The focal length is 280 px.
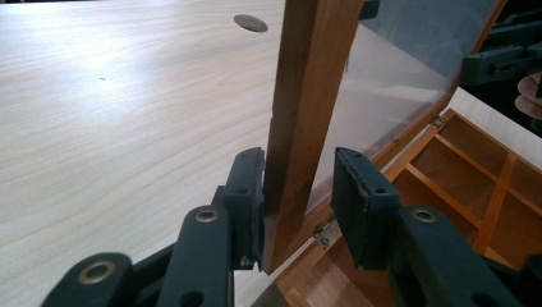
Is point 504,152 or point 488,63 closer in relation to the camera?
point 488,63

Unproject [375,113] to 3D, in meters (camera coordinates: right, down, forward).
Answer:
(0.054, -0.020, 0.141)

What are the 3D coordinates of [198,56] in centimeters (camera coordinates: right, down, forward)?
(-7.5, -10.2, 29.3)

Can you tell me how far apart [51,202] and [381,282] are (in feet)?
0.656

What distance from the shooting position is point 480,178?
0.215 m

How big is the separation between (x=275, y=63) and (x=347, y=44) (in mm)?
276

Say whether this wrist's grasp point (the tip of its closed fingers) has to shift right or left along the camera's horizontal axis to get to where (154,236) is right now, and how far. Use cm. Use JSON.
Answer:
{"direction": "left", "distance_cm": 7.8}

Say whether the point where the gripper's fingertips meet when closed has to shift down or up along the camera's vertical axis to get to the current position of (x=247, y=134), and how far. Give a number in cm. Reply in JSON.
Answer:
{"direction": "up", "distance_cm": 2.2}

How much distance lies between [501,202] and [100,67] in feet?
1.091

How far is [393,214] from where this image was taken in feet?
0.235

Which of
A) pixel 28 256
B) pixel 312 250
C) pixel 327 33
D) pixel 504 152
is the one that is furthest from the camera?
pixel 504 152

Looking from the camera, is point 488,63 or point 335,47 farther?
point 488,63

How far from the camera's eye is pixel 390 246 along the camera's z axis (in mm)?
73

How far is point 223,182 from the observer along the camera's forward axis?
200 mm

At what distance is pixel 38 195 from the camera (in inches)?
6.17

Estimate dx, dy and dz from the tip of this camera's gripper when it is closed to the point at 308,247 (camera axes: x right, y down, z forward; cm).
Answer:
(0.6, 3.4, 0.8)

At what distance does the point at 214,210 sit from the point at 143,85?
0.210 metres

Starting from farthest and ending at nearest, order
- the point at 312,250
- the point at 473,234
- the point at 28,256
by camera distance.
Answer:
the point at 473,234 > the point at 28,256 > the point at 312,250

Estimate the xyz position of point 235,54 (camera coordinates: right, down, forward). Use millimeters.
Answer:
(-39, -114, 319)

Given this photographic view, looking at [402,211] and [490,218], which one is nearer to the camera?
[402,211]

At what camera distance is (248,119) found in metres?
0.252

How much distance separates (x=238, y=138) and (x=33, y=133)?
0.139 metres

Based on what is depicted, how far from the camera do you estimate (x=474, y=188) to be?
214mm

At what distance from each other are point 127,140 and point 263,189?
152 mm

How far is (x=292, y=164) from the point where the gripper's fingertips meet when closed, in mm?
35

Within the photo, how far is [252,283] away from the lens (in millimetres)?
160

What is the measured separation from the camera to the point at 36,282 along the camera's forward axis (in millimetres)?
131
